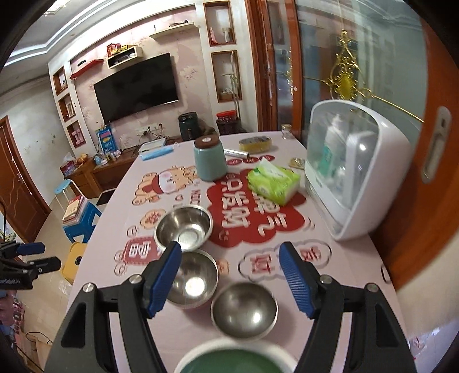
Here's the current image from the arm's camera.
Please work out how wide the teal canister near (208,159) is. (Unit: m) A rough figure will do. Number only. 0.10
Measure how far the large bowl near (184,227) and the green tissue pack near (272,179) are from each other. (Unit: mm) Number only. 281
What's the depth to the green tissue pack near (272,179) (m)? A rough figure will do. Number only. 0.49
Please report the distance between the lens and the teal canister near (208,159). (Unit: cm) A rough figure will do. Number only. 57
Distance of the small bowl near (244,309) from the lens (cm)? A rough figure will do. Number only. 27
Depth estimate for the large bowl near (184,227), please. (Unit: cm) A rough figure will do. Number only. 46
